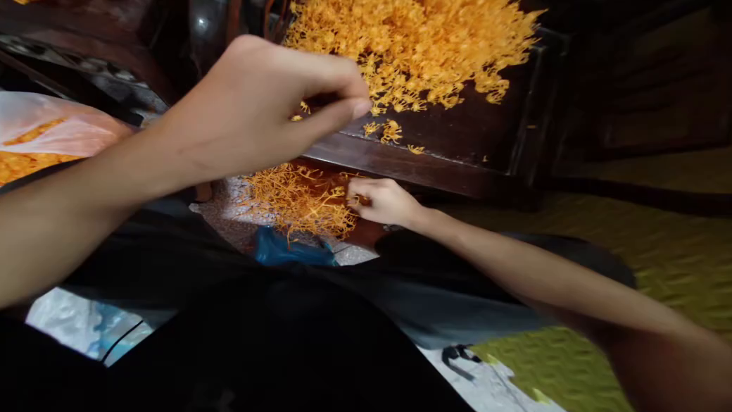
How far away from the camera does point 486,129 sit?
538 mm

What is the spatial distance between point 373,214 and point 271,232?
355 millimetres

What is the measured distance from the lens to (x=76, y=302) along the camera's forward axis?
8.91 inches

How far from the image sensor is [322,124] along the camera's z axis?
12.0 cm

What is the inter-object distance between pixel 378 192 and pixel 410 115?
0.231m

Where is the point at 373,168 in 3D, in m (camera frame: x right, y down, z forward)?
(0.012, -0.089, 0.426)

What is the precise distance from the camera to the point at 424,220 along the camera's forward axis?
0.370m

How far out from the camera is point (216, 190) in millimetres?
561

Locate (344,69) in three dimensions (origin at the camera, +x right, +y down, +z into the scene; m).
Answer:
(-0.009, -0.090, 0.110)

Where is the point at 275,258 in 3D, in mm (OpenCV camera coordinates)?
(-208, 170, 504)

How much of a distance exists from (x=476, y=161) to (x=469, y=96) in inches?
6.60

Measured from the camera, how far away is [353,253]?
0.794m

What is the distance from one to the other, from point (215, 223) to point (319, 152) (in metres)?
0.458

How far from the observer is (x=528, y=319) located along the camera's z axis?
1.399 feet

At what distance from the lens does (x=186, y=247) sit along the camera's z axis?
8.93 inches

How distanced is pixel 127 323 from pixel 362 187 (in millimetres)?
512

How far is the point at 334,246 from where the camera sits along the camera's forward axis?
74.9 cm
